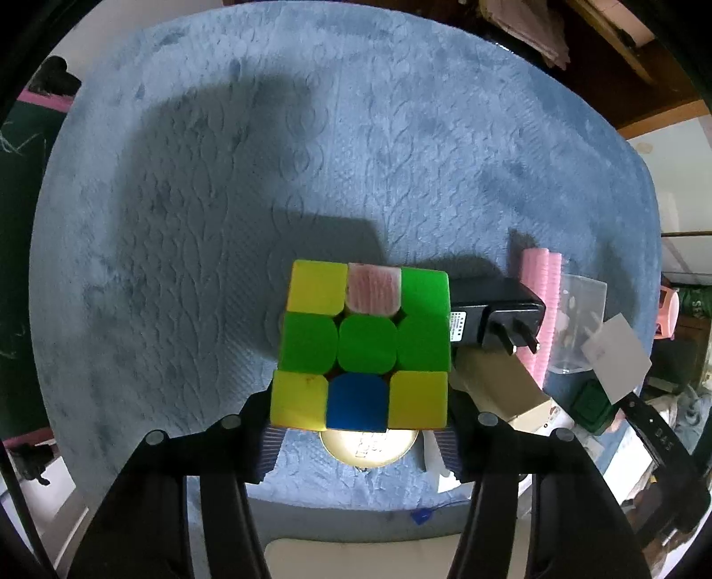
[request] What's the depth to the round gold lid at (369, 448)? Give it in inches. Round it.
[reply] 5 inches
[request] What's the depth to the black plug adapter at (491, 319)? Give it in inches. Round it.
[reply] 4 inches
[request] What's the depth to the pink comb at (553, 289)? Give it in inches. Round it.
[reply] 5 inches
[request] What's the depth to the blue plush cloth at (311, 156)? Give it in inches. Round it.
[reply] 5 inches
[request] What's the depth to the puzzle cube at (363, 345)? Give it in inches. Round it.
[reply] 3 inches
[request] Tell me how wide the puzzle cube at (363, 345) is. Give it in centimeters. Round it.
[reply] 5 centimeters
